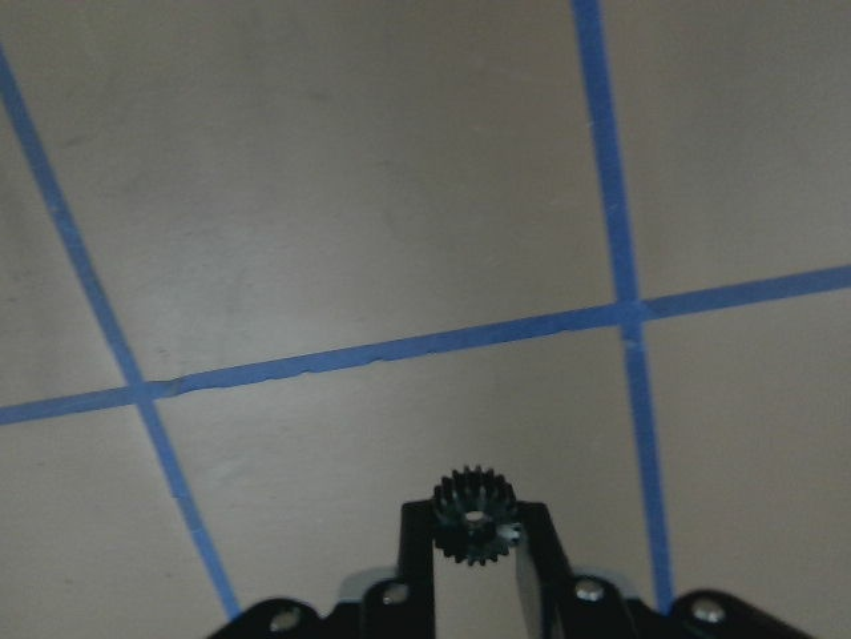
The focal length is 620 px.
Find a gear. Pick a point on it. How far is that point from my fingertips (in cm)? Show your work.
Where the fingertips would meet: at (473, 542), depth ≈ 16.0 cm
Gear: at (474, 502), depth ≈ 14.7 cm
Forward = object depth − fingertip depth = 14.7 − 16.0 = -1.3 cm
Right of the fingertips ≈ -0.1 cm
Down from the fingertips ≈ -1.4 cm
Total distance = √(forward² + right² + down²) = √((-1.3)² + (-0.1)² + (-1.4)²) = 1.9 cm
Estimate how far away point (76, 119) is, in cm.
26.4
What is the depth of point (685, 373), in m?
0.279
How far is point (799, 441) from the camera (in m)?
0.285
